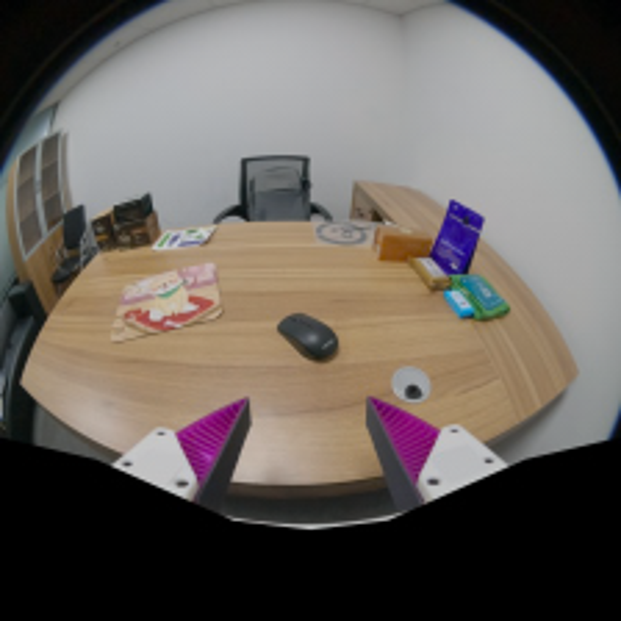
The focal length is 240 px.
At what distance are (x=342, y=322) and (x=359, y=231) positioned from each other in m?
0.42

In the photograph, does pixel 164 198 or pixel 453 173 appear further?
pixel 164 198

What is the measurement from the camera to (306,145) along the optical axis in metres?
1.49

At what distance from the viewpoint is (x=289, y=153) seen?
1.53 meters

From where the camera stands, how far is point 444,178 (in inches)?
42.76

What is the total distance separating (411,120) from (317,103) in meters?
0.70

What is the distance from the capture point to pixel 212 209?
174.9 cm

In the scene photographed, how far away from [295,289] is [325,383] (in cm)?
22.7

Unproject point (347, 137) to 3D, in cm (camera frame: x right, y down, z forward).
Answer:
(27.5, -128.3, 145.6)

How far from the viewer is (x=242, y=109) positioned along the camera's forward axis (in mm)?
1237

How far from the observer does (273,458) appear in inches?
10.14

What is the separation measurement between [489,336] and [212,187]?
197.1 centimetres

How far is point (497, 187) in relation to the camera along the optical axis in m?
0.70

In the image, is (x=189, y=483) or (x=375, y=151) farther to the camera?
(x=375, y=151)

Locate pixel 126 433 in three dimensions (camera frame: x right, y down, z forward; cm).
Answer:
(-27.6, 18.6, 24.0)

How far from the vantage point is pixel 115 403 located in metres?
0.27

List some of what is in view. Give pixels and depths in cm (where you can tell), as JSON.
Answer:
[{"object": "purple box", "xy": [461, 239], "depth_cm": 53.2}, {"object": "mouse", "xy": [309, 336], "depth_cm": 37.3}, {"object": "black chair", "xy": [273, 187], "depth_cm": 122.2}, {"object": "small round cable port", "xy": [411, 386]}, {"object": "side desk", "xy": [395, 212], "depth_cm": 93.9}, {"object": "red-and-white magazine", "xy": [167, 303], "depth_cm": 45.2}]

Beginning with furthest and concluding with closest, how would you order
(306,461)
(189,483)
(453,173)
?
(453,173) > (306,461) > (189,483)
